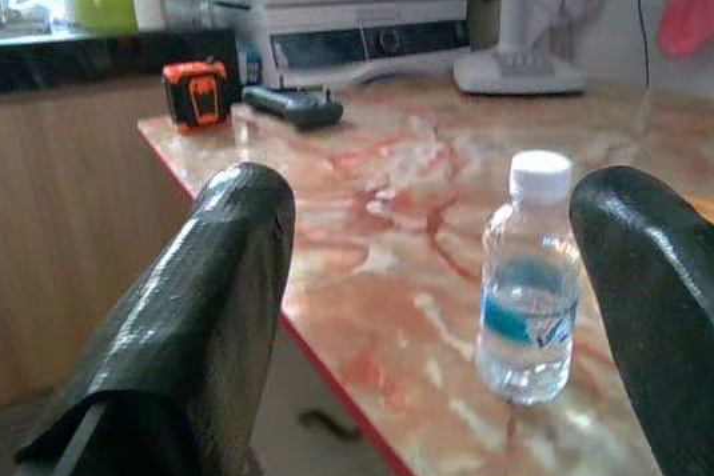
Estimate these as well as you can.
Edge to edge, the white cap near 542,172 spans 3.0 cm.
